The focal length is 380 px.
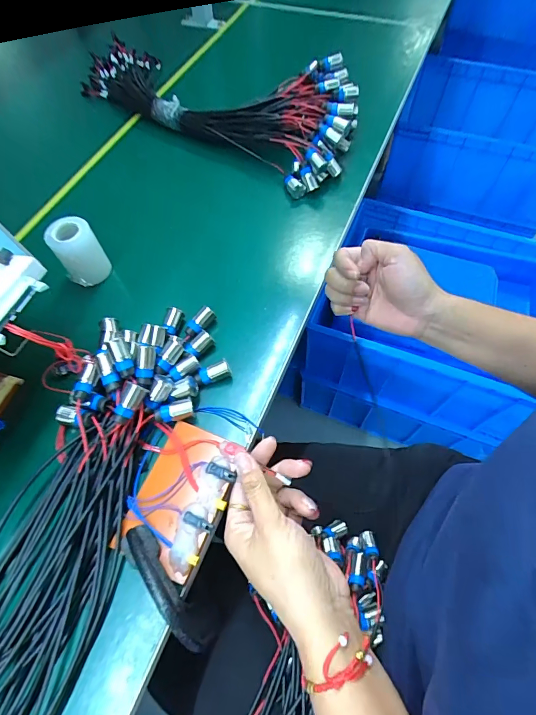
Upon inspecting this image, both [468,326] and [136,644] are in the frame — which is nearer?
[136,644]

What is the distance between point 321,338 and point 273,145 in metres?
0.368

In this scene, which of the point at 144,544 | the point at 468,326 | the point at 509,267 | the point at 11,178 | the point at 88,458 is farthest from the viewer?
the point at 509,267

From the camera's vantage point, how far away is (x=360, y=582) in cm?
38.3

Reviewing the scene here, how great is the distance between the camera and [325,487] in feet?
1.607

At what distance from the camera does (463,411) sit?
815 mm

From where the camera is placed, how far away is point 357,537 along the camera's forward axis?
447mm

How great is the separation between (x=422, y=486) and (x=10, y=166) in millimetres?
937

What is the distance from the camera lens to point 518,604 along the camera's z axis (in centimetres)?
19.1

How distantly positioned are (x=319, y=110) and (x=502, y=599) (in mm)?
559

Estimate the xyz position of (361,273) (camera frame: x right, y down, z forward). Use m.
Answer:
(0.098, -0.088, 0.400)

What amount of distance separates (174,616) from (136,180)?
2.142 feet

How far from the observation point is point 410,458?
1.684 feet

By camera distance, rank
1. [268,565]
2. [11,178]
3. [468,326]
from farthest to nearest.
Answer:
[11,178]
[468,326]
[268,565]

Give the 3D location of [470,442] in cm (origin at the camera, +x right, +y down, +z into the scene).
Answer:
(47.0, 19.7, 88.7)

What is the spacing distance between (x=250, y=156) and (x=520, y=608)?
0.561m

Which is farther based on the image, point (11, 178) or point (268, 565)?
point (11, 178)

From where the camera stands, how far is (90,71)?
0.653 m

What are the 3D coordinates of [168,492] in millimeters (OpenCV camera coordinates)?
(-86, 117, 330)

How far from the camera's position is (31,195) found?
0.798 meters

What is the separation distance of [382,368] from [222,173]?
1.585 ft

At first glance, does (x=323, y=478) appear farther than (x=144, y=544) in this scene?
Yes

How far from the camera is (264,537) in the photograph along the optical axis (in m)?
0.279
